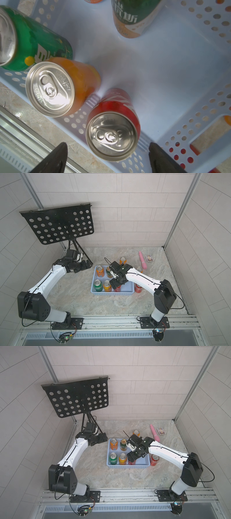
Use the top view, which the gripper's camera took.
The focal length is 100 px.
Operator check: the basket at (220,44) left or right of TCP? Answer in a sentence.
The side of the gripper that the basket at (220,44) is on is the right.

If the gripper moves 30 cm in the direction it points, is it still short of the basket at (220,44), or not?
no

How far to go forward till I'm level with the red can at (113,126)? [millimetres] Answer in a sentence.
The approach-axis offset between the TCP and the red can at (113,126) is 12 mm.

